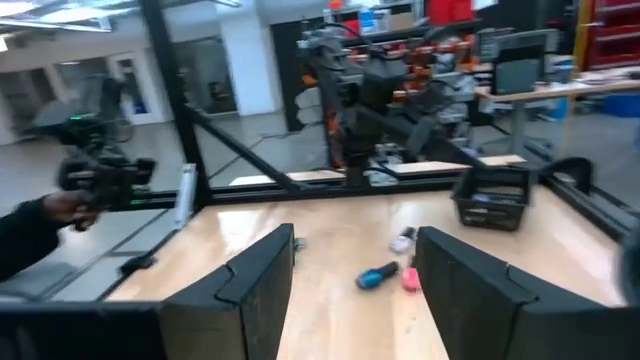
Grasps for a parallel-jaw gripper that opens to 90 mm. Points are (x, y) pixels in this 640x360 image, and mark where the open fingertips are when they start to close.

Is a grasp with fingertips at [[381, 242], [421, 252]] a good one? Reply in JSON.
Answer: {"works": true}

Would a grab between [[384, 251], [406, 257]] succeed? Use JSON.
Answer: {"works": false, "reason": "slips"}

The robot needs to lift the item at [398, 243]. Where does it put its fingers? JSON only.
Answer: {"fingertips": [[391, 255], [412, 231]]}

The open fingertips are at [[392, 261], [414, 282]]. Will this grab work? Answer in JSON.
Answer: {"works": false, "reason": "slips"}

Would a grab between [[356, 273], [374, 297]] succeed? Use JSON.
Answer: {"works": true}

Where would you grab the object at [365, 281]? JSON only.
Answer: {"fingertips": [[352, 287], [405, 269]]}

